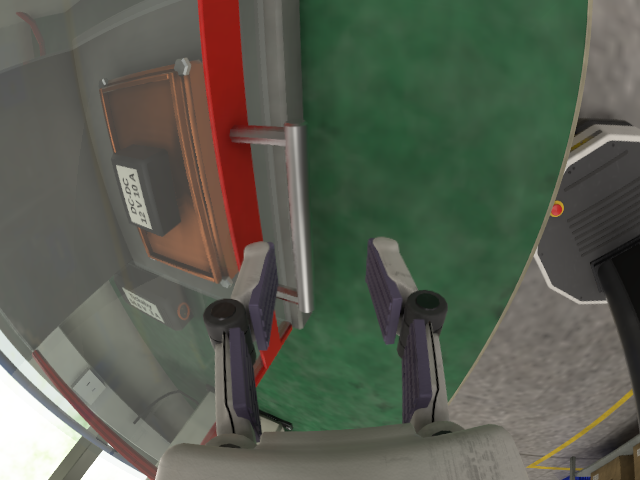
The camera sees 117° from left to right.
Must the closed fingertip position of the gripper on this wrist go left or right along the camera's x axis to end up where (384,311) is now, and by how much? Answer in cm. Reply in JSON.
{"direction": "right", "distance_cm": 2.3}

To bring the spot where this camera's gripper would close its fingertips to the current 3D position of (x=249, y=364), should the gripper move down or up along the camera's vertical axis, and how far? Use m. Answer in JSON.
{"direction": "down", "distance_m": 0.023}

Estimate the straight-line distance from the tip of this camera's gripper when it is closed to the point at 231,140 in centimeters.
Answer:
8.8

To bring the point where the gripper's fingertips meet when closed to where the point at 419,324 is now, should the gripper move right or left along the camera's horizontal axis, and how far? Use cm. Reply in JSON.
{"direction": "right", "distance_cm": 3.0}

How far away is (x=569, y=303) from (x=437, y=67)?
1.365 m

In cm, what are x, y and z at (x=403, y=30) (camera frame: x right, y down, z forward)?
(5.1, -12.8, 15.7)

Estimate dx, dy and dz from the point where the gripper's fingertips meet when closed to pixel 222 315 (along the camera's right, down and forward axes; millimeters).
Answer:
(-33, 7, -39)

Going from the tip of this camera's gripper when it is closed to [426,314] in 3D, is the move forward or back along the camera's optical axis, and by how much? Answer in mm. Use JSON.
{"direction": "back", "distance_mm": 40}

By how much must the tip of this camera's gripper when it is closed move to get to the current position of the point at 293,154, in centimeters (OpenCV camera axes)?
(-1.4, -5.8, 0.9)

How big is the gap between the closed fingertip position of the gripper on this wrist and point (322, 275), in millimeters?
164

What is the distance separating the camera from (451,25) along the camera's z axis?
144 mm

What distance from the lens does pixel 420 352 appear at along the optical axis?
8.3 centimetres

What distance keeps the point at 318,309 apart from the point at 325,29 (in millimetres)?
264

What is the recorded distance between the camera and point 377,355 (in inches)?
13.26

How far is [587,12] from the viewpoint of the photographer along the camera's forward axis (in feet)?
0.326

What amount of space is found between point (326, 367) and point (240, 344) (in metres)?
0.338

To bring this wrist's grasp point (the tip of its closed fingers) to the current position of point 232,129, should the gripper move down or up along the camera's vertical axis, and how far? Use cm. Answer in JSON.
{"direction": "up", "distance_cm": 7.5}

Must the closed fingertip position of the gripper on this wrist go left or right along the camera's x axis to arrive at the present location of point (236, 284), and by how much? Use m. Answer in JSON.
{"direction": "left", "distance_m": 0.033}

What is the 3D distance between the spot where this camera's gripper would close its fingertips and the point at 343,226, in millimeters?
127

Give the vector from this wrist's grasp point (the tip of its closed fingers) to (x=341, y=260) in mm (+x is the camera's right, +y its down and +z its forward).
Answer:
(18, 1, 143)
